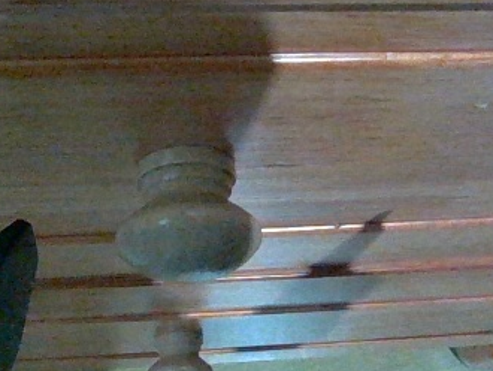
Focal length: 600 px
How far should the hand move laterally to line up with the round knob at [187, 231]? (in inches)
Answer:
0.5 inches left
